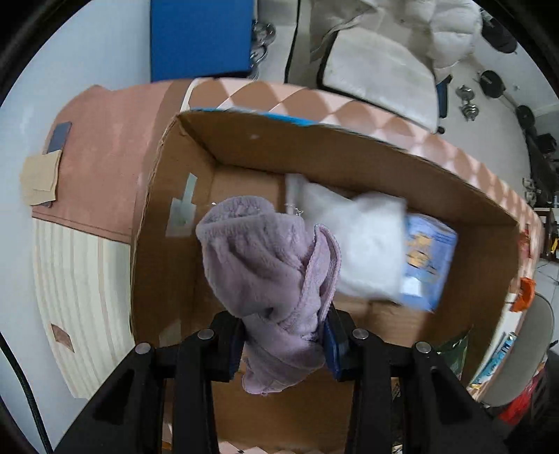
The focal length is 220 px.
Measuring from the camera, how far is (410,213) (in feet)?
0.657

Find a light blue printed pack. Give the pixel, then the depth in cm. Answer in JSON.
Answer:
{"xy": [426, 265], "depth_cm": 20.4}

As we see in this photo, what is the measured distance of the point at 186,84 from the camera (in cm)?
21.0

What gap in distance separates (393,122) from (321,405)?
1.188ft

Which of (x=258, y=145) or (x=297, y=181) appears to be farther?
(x=297, y=181)

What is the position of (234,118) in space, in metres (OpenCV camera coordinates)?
(-0.028, -0.071, 0.111)

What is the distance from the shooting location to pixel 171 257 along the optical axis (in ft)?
0.536

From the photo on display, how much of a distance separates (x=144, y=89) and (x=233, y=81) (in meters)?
0.142

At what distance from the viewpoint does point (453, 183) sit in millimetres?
120

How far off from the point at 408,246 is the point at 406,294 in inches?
2.16

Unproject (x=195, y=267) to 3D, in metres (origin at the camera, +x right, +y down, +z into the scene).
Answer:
(-0.094, 0.033, 0.219)

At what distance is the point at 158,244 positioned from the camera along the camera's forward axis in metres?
0.140

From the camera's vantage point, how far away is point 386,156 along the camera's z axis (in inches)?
4.78

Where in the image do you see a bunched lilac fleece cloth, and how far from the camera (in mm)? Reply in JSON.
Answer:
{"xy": [275, 275], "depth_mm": 81}

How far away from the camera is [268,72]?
50.0 centimetres

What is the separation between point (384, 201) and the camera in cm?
17.5

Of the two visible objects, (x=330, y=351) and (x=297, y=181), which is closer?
(x=330, y=351)

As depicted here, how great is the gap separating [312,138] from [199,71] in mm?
577

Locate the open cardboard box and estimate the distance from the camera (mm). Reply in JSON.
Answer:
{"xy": [314, 147], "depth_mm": 135}

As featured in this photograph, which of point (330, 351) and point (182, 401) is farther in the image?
point (330, 351)
